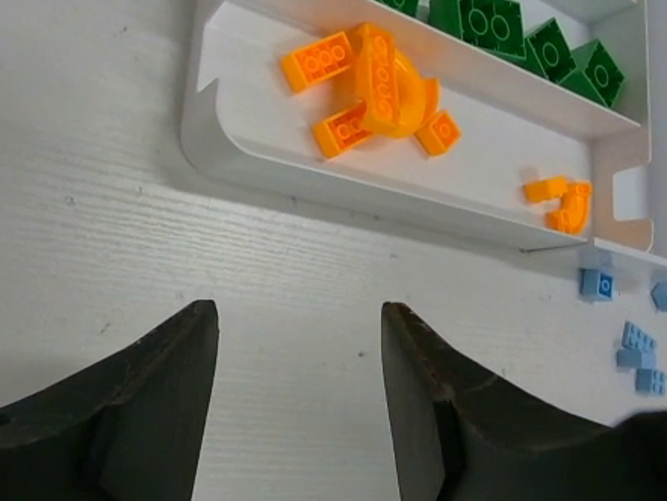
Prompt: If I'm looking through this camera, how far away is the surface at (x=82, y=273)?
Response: Measured from the camera, the surface at (x=82, y=273) is 20.1 centimetres away.

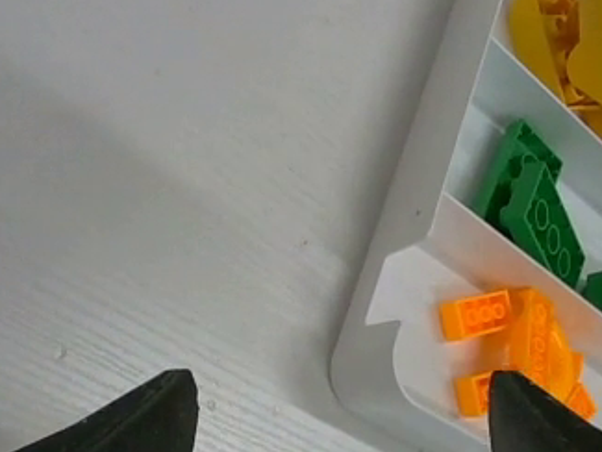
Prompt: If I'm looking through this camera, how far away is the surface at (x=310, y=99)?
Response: Measured from the camera, the surface at (x=310, y=99) is 28.2 centimetres away.

